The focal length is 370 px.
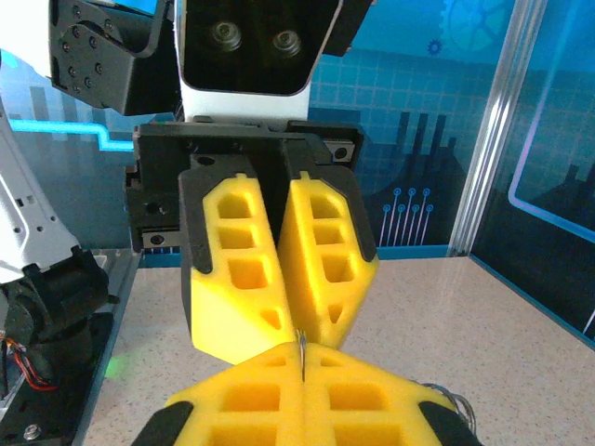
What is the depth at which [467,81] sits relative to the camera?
0.746m

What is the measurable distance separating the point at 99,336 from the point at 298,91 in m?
0.475

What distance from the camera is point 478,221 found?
85.7 cm

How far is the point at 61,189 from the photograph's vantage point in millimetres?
648

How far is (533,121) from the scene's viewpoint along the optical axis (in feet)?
2.342

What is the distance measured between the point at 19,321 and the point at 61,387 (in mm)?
100

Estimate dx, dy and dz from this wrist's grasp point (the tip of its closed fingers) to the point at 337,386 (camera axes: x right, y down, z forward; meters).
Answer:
(0.006, -0.004, -0.023)

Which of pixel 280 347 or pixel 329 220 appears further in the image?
pixel 329 220

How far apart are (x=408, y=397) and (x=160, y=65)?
0.213 metres

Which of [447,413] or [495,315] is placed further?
[495,315]

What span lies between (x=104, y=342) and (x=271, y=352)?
1.575 ft

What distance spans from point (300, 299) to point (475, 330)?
1.850 feet

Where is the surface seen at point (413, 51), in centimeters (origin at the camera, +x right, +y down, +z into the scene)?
(22.1, -33.9, 69.8)

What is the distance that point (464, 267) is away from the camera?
31.02 inches

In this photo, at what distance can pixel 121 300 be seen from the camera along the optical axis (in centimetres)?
56.9

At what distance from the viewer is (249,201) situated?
0.121m

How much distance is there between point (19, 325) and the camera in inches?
13.94

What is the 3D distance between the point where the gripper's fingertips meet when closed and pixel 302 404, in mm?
31

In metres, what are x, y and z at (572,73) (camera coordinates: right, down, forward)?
(0.483, -0.270, 0.636)

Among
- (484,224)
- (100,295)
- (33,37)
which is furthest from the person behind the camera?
(484,224)

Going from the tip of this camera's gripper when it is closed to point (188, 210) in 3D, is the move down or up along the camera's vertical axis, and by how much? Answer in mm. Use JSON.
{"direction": "up", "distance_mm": 40}

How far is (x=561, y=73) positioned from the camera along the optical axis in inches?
25.79

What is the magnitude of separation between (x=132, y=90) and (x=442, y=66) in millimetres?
689

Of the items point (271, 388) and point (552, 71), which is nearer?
point (271, 388)

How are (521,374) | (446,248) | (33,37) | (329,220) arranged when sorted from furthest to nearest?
(446,248), (521,374), (33,37), (329,220)

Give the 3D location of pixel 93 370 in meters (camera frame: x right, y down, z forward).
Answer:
(-0.244, 0.171, 0.428)

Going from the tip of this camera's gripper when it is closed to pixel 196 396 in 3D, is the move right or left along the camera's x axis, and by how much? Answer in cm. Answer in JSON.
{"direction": "left", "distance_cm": 2.0}
